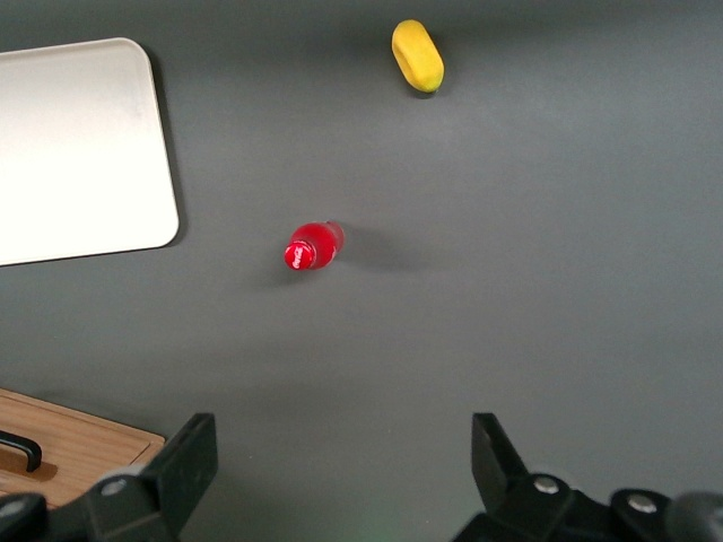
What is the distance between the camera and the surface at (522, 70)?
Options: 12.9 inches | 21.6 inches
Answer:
21.6 inches
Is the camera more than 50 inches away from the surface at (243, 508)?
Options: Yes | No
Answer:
No
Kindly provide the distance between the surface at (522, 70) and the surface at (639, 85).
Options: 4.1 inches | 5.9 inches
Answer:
5.9 inches
